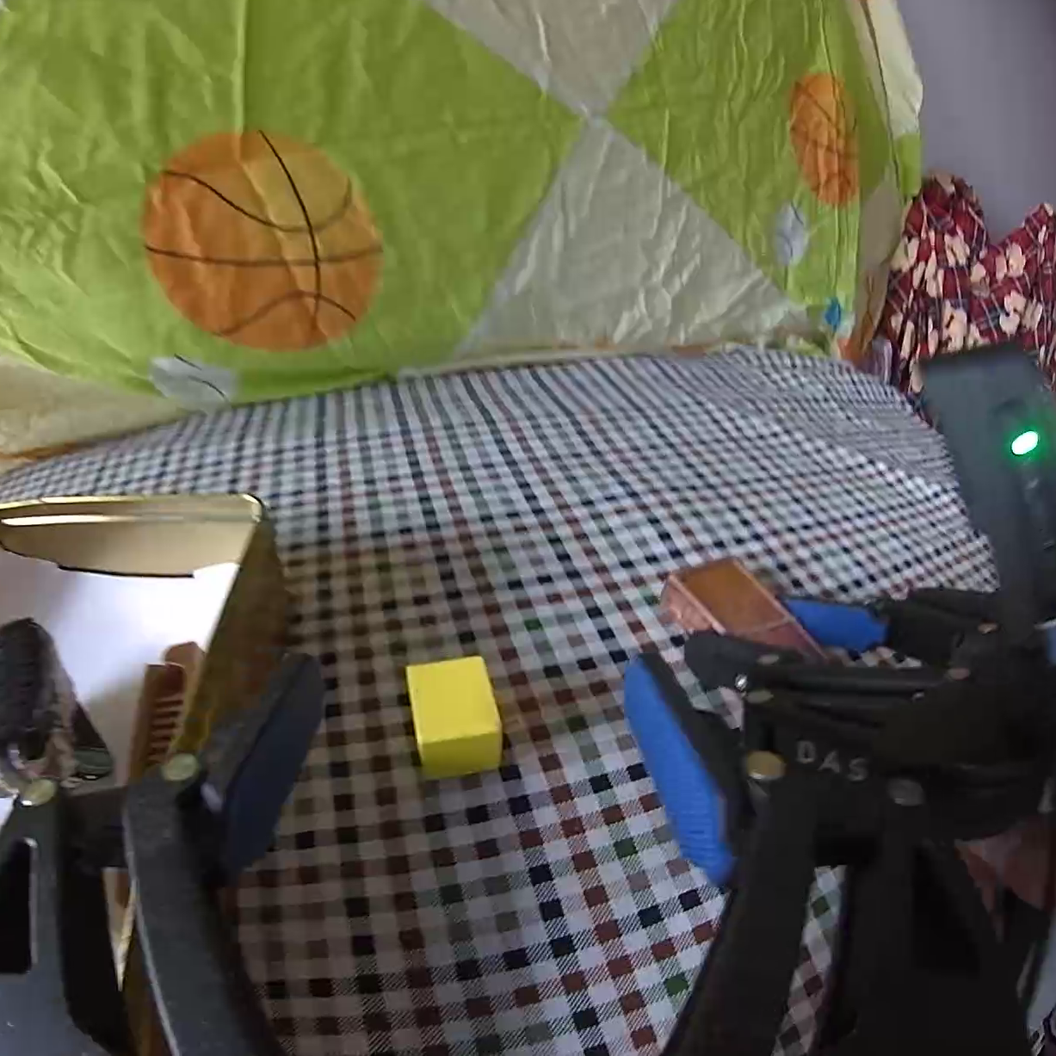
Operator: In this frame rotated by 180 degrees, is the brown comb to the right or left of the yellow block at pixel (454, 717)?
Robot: right
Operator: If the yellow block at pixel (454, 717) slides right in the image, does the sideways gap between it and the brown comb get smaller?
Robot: no
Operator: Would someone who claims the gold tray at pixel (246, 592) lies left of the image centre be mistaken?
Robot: no
